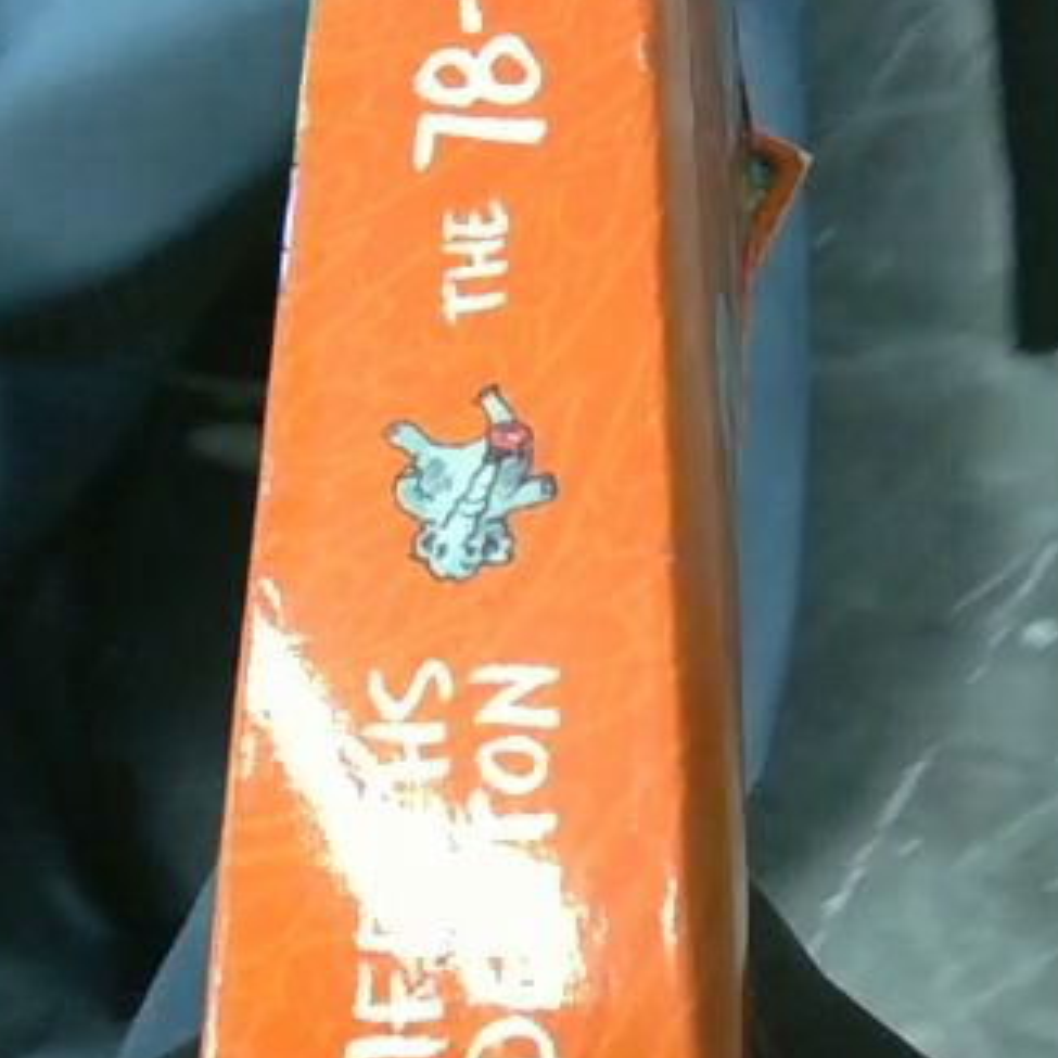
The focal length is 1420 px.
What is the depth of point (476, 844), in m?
0.065
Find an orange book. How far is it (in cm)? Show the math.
Position in the image: (486, 581)
Edge pixels: (235, 704), (737, 717)
Apparent size = √((737 − 235)² + (717 − 704)²) = 502 px
True size ≈ 2.4 cm
Depth = focal length × true size / apparent size = 1420 × 2.4 / 502 = 6.8 cm
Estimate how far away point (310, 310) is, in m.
0.077
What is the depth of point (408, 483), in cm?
7.2
